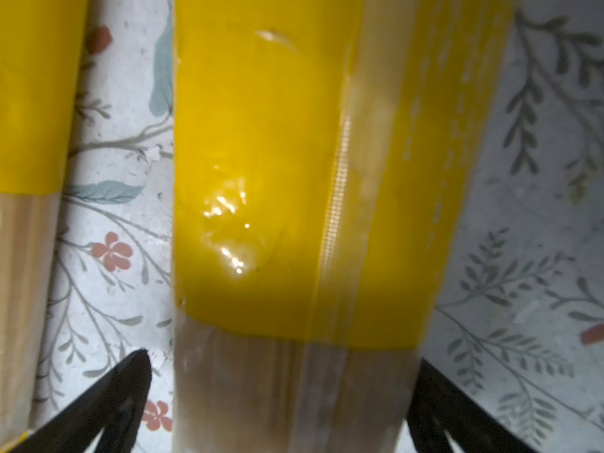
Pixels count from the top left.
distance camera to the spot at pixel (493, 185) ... 0.086 metres
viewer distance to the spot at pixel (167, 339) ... 0.099 metres
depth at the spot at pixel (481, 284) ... 0.095 metres
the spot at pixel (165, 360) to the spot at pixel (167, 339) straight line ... 0.010 metres
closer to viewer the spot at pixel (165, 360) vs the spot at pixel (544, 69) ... the spot at pixel (544, 69)
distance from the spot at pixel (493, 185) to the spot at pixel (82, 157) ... 0.136 metres
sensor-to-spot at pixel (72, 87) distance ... 0.069 metres
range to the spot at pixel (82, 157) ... 0.079 metres
